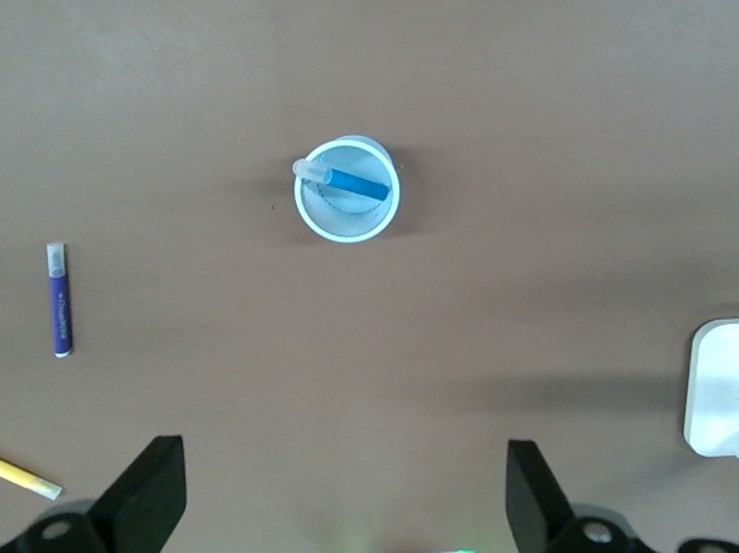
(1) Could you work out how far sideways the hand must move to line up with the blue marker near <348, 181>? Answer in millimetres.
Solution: left by 21 mm
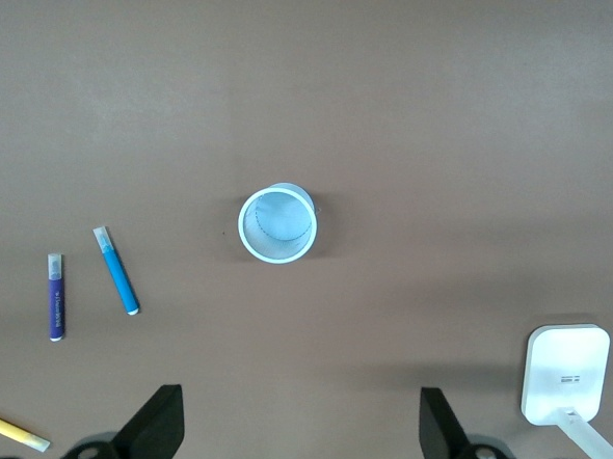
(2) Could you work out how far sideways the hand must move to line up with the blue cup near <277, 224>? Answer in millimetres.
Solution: left by 61 mm
